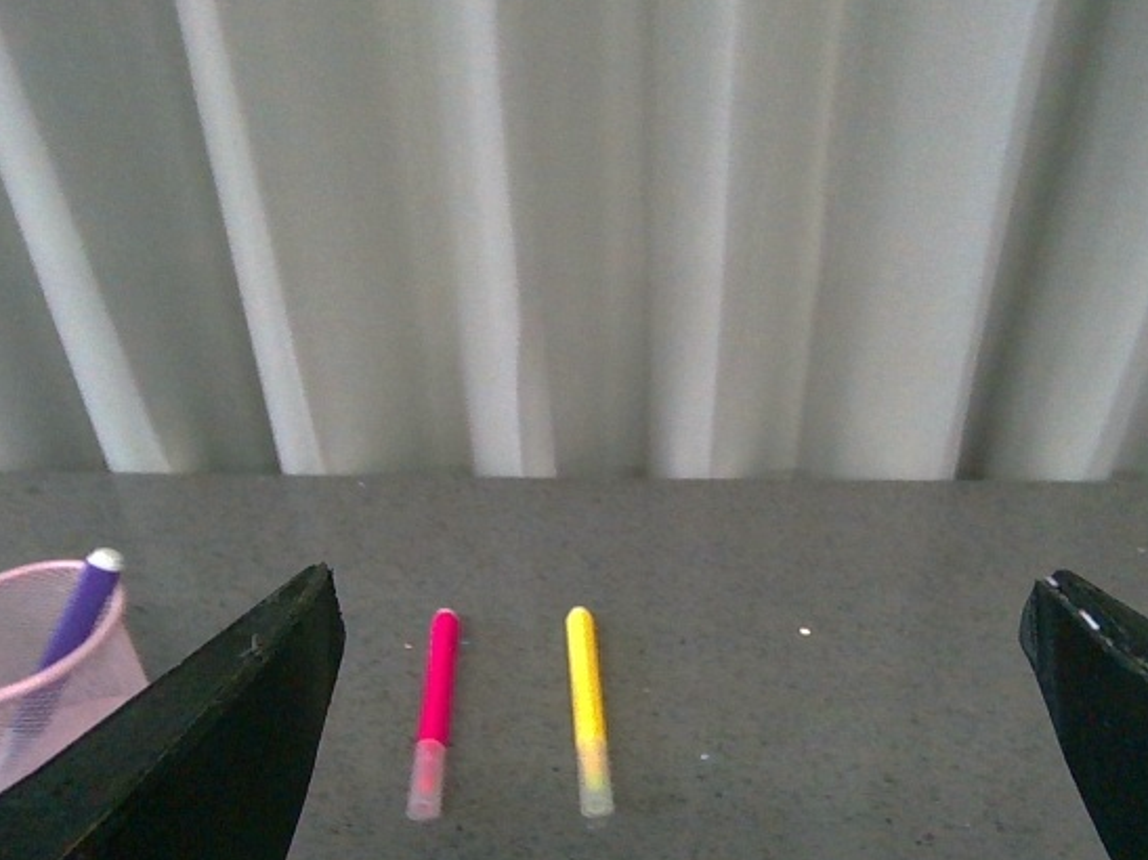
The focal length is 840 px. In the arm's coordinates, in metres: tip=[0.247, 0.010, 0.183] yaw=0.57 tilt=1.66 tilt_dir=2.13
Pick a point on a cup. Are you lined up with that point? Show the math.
Cup: at (5, 716)
Going straight down, the gripper lands: below the picture
Error right in the picture ≈ -0.276 m
Error up in the picture ≈ 0.186 m
Picture right, in the arm's axes = (cos(yaw), sin(yaw)) = (cos(0.57), sin(0.57)) = (0.842, 0.540)
Picture up, in the arm's axes = (-sin(yaw), cos(yaw)) = (-0.540, 0.842)
Move = error right × picture right + error up × picture up = -0.276 × (0.842, 0.540) + 0.186 × (-0.540, 0.842) = (-0.333, 0.008) m
Target = tip + move = (0.247, 0.010) + (-0.333, 0.008) = (-0.086, 0.018) m
Distance to move = √((-0.333)² + 0.008²) = 0.333 m
Lined up (within 0.02 m)? 0.333 ≥ 0.02, so no
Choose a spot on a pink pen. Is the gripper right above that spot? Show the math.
Pink pen: at (435, 722)
Going straight down, the gripper lands: below the picture
Error right in the picture ≈ -0.115 m
Error up in the picture ≈ 0.259 m
Picture right, in the arm's axes = (cos(yaw), sin(yaw)) = (cos(0.57), sin(0.57)) = (0.842, 0.540)
Picture up, in the arm's axes = (-sin(yaw), cos(yaw)) = (-0.540, 0.842)
Move = error right × picture right + error up × picture up = -0.115 × (0.842, 0.540) + 0.259 × (-0.540, 0.842) = (-0.237, 0.156) m
Target = tip + move = (0.247, 0.010) + (-0.237, 0.156) = (0.010, 0.166) m
Distance to move = √((-0.237)² + 0.156²) = 0.284 m
Lined up (within 0.02 m)? 0.284 ≥ 0.02, so no
